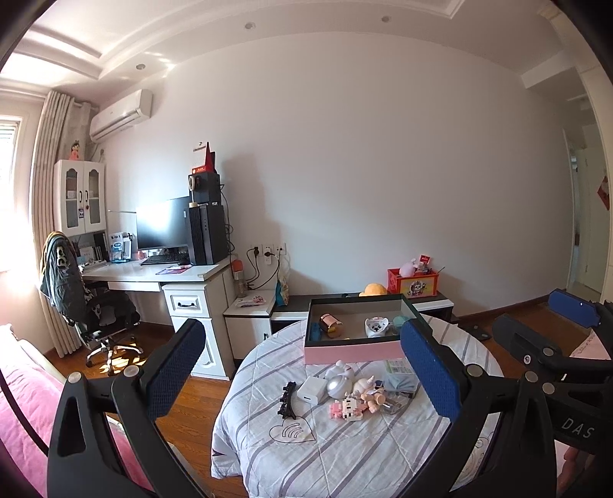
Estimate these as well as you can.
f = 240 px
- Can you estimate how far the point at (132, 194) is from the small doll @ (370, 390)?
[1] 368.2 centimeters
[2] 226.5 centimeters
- 2
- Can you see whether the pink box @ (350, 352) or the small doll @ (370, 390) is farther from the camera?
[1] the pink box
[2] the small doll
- 1
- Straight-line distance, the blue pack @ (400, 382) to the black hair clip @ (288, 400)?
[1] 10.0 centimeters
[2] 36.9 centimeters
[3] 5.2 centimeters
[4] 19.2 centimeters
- 4
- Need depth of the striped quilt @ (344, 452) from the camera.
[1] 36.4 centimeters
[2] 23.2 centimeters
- 2
